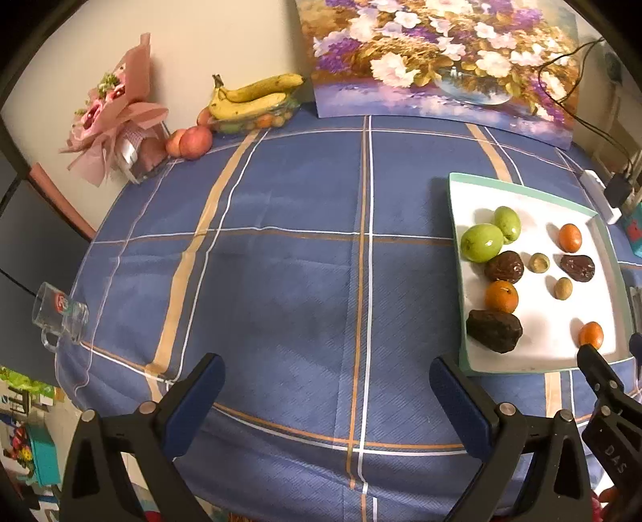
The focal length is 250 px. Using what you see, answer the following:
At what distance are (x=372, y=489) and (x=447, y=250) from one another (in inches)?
9.35

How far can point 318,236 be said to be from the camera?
0.902 feet

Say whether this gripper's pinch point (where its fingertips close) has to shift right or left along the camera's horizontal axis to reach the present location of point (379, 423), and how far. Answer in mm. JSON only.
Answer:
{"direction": "right", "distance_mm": 47}

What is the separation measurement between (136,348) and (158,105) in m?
0.434

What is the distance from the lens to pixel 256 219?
0.304m

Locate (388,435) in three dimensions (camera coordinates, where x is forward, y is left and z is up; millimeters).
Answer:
(174, -54, -129)

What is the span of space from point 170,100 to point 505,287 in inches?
31.27

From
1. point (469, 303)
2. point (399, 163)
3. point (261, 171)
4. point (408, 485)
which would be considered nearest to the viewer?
point (408, 485)

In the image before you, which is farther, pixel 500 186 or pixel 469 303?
pixel 500 186

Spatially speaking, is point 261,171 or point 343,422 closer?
point 343,422

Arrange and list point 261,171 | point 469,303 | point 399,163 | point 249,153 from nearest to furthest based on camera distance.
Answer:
point 469,303, point 399,163, point 261,171, point 249,153

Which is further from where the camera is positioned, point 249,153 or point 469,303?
point 249,153

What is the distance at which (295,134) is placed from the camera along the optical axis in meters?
0.386

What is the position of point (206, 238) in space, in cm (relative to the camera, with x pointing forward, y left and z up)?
(30.6, 16.2, 6.0)

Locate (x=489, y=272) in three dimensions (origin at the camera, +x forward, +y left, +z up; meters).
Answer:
(0.204, -0.164, 0.010)

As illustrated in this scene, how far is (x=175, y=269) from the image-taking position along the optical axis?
0.957ft

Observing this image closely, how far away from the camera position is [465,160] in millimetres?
293

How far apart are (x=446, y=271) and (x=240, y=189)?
0.989ft

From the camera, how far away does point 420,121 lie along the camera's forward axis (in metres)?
0.362

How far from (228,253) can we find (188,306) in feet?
0.267

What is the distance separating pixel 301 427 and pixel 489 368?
0.179 metres

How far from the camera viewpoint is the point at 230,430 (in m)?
0.190

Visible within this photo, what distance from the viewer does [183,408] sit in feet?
0.217

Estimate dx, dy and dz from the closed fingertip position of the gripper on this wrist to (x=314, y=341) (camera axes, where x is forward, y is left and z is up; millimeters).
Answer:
(93, 9, -20)

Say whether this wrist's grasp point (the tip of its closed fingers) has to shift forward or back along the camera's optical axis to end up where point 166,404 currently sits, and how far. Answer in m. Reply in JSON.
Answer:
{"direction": "back", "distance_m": 0.067}

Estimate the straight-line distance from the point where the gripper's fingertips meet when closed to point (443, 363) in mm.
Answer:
64

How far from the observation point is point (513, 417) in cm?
5.4
